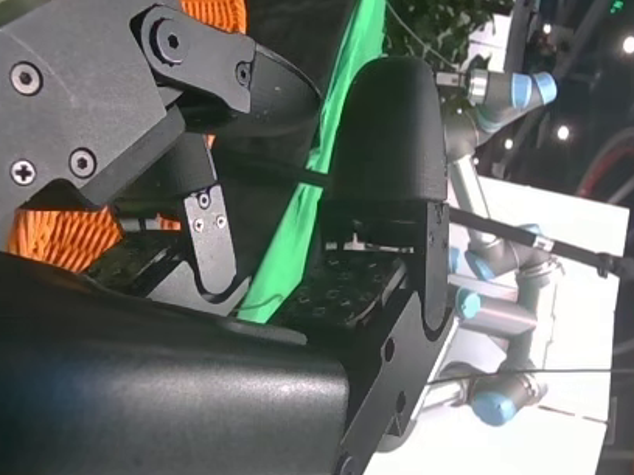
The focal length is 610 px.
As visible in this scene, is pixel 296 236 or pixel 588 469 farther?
pixel 588 469

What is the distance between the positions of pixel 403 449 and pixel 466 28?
3.159 m

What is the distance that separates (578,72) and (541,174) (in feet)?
3.005

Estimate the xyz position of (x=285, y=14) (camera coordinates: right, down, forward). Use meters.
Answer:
(-0.055, -0.390, 1.048)

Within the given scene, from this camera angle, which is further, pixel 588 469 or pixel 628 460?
pixel 628 460

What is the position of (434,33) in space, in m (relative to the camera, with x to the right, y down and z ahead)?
(0.828, -1.442, 4.168)

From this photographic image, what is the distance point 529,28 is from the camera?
485.3cm

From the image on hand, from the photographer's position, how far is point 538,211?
6.591 feet

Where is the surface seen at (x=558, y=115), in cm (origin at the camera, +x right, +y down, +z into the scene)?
(208.9, -105.6, 505.7)

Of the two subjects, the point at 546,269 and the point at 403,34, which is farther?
the point at 403,34

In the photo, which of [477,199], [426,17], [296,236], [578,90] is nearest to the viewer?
[296,236]

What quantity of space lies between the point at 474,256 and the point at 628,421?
322.7 centimetres

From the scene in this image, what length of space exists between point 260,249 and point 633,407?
4.122 m

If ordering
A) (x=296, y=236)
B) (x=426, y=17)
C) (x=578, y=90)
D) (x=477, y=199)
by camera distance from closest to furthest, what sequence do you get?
1. (x=296, y=236)
2. (x=477, y=199)
3. (x=426, y=17)
4. (x=578, y=90)

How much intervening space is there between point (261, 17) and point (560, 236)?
135.7 centimetres

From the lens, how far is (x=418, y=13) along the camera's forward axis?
13.450ft

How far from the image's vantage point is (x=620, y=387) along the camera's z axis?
4203mm

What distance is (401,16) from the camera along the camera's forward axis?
4121mm

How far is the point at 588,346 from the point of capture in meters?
1.932

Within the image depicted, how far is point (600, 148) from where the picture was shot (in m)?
5.029

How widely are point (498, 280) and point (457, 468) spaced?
0.628 m

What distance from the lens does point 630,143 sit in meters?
4.700

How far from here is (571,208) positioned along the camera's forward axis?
6.602ft
